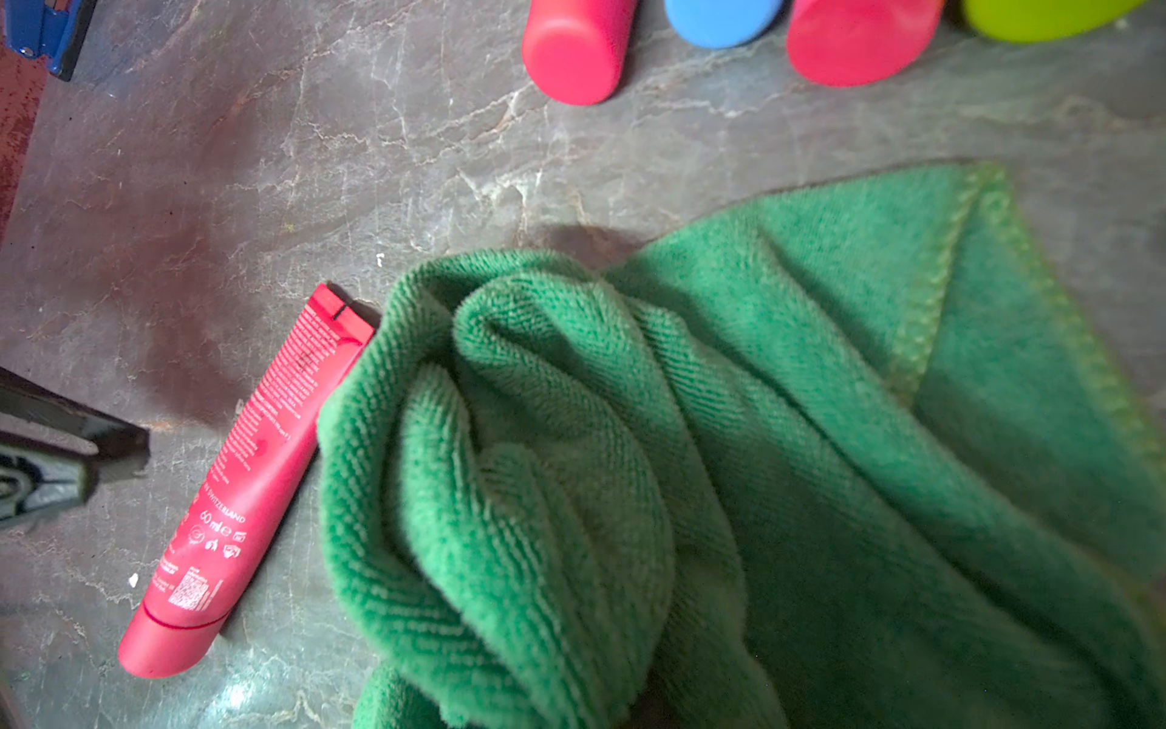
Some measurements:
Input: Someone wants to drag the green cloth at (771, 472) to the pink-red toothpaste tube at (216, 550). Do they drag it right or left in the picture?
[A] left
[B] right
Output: A
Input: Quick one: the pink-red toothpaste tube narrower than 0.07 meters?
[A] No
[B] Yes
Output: B
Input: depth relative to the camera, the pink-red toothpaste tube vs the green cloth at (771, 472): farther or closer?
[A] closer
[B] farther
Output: B
